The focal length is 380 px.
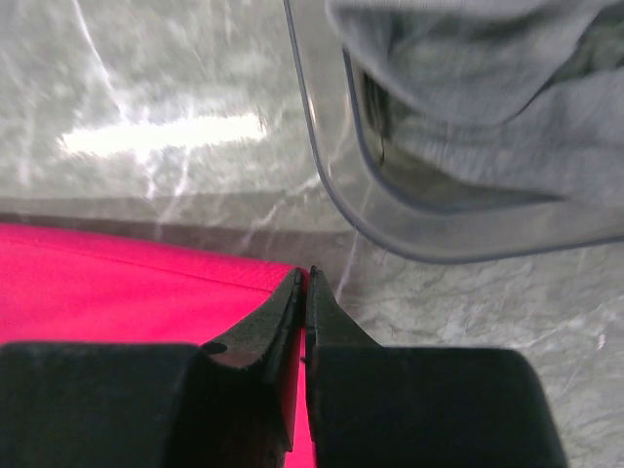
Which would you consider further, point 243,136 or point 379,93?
point 243,136

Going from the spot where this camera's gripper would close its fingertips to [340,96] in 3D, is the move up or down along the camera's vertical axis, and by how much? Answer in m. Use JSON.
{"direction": "up", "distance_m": 0.060}

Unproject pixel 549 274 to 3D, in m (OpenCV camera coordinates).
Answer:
(0.128, 0.024, 0.212)

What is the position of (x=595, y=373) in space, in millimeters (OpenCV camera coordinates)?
(165, 85, 227)

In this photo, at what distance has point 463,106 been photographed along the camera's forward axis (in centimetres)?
12.1

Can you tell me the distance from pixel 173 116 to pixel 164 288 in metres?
0.090

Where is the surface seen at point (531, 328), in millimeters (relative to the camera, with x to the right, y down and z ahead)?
(123, 56, 220)

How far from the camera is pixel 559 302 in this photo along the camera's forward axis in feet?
0.710

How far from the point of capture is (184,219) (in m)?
0.211

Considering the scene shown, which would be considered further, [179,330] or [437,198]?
[179,330]

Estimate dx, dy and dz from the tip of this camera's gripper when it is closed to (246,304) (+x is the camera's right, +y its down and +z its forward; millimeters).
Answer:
(-33, 19, 49)

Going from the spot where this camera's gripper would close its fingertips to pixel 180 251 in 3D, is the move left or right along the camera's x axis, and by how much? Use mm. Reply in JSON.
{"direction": "left", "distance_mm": 70}

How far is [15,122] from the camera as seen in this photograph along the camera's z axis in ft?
0.658

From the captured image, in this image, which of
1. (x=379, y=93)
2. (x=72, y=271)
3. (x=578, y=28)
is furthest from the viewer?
(x=72, y=271)

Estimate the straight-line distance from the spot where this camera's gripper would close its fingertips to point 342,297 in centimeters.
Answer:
7.5

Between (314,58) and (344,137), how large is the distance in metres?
0.025

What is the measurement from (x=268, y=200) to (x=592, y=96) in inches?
5.73

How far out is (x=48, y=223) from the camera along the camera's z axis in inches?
8.41

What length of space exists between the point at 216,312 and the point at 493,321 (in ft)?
0.513

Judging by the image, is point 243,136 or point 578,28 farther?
point 243,136

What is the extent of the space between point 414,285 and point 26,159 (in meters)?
0.224

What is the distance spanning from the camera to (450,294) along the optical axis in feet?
0.712

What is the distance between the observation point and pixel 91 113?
19.9cm

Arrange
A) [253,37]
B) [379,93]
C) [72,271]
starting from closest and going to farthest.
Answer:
[379,93] < [253,37] < [72,271]

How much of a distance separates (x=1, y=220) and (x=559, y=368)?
0.335m

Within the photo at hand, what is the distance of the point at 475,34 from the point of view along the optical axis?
0.115 meters

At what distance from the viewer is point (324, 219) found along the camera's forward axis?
20.9 cm
